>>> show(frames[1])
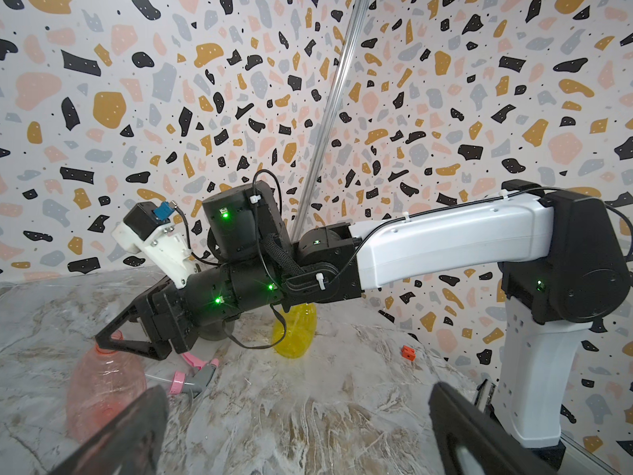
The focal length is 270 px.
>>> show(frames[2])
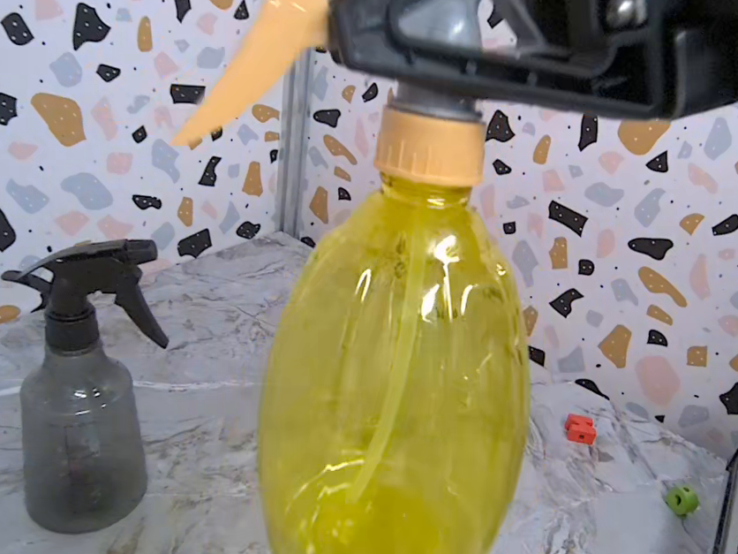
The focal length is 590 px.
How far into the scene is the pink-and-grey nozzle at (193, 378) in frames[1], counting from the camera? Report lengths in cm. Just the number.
40.2
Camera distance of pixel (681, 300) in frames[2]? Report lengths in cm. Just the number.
65.1
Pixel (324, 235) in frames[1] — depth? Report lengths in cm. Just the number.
29.0
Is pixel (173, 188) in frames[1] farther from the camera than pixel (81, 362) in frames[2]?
Yes
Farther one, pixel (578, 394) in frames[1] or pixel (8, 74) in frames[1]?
pixel (578, 394) in frames[1]
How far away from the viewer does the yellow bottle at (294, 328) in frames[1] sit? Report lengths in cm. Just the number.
51.9
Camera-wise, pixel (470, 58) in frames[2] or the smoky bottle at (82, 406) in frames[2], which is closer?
pixel (470, 58) in frames[2]
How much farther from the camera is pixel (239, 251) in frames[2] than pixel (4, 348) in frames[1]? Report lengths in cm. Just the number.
52.3
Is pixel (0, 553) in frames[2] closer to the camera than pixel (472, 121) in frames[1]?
Yes
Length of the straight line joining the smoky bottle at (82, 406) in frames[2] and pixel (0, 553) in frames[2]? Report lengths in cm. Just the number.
12.2
